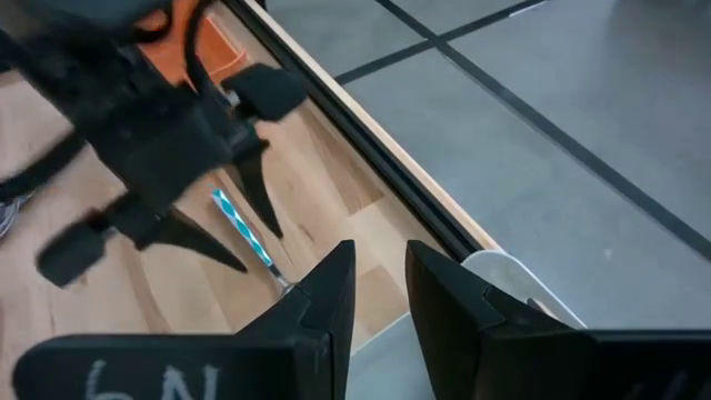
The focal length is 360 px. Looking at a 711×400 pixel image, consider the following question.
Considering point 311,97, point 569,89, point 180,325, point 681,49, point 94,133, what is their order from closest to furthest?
1. point 94,133
2. point 180,325
3. point 311,97
4. point 569,89
5. point 681,49

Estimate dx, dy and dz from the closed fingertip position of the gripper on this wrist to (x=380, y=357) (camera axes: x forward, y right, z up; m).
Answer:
(0.135, 0.008, -0.090)

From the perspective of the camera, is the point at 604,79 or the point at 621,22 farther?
the point at 621,22

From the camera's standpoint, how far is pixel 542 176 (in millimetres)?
1388

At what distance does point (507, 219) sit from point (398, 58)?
38.91 inches

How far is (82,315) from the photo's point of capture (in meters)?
0.29

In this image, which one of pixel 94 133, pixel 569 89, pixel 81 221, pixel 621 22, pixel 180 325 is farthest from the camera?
pixel 621 22

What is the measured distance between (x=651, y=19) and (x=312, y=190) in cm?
248.5

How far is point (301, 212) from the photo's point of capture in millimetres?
341

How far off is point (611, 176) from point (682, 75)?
31.58 inches

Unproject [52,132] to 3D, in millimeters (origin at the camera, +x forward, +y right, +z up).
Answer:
(413, -347, 74)

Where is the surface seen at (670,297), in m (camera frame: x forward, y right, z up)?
(1.114, 0.991, -0.314)

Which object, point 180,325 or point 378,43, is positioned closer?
point 180,325

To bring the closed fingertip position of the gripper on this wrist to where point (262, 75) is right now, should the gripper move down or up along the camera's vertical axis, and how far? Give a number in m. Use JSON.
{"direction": "up", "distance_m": 0.098}

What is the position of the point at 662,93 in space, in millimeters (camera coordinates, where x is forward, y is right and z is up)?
(1617, 1403, 464)

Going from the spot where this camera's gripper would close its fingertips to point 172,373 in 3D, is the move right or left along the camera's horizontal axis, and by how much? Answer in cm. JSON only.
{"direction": "left", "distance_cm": 2.8}

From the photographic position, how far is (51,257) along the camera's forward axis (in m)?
0.19

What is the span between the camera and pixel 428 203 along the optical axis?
32.1 cm

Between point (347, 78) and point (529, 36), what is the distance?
100.6 centimetres

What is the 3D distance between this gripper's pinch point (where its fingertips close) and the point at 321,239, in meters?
0.22

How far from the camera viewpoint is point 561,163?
1416 millimetres

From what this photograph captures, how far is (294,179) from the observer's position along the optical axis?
363 mm

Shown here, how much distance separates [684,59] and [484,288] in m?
2.40

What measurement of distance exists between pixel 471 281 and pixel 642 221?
1.55m

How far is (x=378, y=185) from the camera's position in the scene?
355mm

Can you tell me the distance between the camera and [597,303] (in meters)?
1.11
